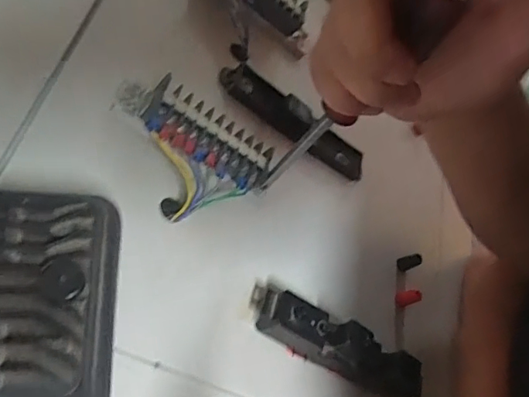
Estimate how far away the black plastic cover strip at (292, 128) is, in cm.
40.6
